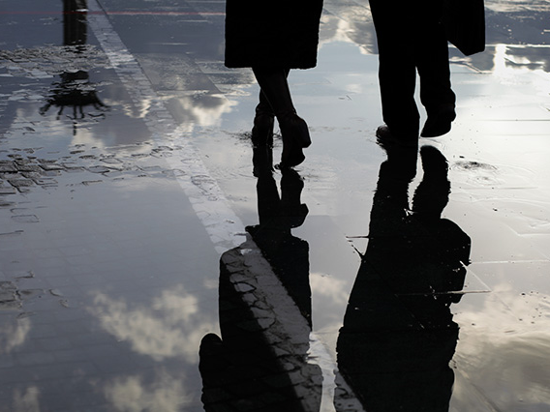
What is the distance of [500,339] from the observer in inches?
140

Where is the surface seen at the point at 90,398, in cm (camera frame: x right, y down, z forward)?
(-59, 62, 306)

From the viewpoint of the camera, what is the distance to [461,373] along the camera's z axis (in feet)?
10.8

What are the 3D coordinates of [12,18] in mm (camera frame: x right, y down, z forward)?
(-2774, -1977, 10148)

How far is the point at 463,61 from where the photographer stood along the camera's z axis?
8.95m

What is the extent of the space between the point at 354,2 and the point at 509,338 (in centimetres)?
961

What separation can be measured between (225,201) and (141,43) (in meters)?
4.61

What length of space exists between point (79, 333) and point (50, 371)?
0.30 metres

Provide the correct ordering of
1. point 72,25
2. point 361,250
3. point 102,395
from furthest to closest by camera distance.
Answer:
point 72,25, point 361,250, point 102,395

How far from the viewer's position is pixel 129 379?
3.19 meters

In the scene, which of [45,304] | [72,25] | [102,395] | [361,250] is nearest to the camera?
[102,395]

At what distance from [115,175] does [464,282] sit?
2118 mm

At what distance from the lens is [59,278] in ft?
13.0

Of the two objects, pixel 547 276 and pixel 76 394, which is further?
pixel 547 276

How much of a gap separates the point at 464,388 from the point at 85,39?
6787mm

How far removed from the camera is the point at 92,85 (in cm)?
733

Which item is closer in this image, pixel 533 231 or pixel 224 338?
pixel 224 338

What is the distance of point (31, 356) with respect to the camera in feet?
10.9

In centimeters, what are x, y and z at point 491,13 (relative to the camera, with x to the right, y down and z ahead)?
(269, -240, 1194)

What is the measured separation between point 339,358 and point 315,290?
1.97 feet

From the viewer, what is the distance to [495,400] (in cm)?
312

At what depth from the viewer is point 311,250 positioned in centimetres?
437

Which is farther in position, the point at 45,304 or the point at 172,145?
the point at 172,145
